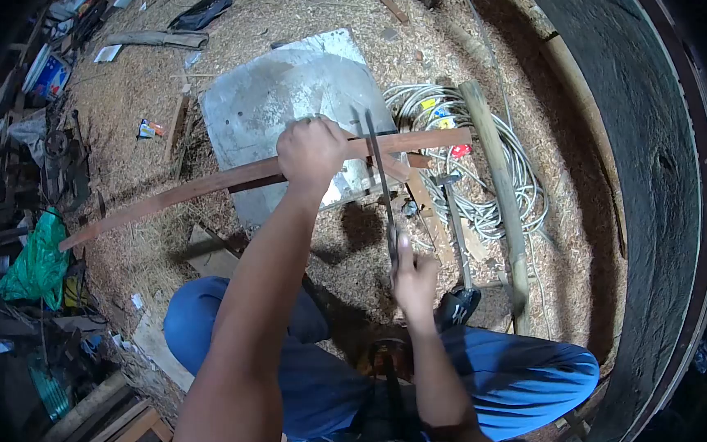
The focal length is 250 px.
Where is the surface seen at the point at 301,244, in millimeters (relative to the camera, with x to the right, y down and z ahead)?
(-59, 26, 281)

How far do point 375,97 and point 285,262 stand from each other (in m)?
0.320

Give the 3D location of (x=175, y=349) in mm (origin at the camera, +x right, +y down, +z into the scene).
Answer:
(-211, 150, 216)

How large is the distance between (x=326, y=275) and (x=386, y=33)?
27.20 inches

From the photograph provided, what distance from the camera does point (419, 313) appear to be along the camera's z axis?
33.9 centimetres

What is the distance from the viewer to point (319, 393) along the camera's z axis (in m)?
0.330

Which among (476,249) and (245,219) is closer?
(245,219)

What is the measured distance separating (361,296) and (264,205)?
360mm

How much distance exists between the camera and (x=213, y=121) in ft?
1.252

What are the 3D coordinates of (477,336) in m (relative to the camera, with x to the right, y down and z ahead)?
(0.303, 0.277, 0.515)

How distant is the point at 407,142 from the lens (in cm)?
39.5

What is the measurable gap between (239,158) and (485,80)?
629 mm

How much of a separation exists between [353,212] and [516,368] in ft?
1.631

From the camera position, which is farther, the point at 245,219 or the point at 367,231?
the point at 367,231

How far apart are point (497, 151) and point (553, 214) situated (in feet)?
0.925

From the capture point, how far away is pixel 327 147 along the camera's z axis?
0.346 meters

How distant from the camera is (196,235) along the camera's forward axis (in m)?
0.610

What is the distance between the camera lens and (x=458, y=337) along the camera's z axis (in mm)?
529

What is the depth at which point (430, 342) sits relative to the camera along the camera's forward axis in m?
0.327

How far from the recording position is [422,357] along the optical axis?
328 millimetres
